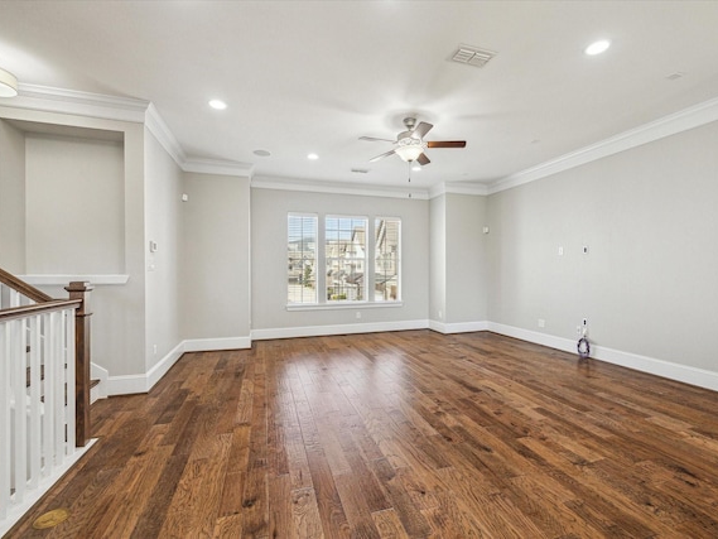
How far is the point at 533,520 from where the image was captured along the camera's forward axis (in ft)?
5.29

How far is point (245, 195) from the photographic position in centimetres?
521

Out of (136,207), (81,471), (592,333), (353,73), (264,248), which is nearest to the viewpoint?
(81,471)

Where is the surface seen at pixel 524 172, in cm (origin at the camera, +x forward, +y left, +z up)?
(557, -279, 164)

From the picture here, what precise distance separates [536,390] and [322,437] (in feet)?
7.41

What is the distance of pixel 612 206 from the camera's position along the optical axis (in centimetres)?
426

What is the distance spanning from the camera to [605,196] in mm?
4354

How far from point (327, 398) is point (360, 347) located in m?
2.05

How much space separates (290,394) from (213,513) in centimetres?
161

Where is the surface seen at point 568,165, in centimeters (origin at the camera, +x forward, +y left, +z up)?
(485, -308, 152)

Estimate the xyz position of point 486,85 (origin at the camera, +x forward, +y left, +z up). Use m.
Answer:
(2.96, -1.14, 1.65)

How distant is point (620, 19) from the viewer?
2.16 metres

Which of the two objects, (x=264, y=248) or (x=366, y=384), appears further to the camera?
(x=264, y=248)

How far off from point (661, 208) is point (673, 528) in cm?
350

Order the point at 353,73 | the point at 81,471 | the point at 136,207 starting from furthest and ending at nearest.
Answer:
the point at 136,207 > the point at 353,73 > the point at 81,471

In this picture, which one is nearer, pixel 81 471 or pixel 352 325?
pixel 81 471

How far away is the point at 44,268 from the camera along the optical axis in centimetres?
328

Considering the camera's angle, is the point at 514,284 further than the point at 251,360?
Yes

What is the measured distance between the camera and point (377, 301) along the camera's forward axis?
6.57 metres

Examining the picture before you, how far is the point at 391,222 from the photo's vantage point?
22.1 ft

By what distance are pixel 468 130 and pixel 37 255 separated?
477 cm

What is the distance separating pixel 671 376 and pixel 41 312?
5631 millimetres

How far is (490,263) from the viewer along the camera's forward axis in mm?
6485
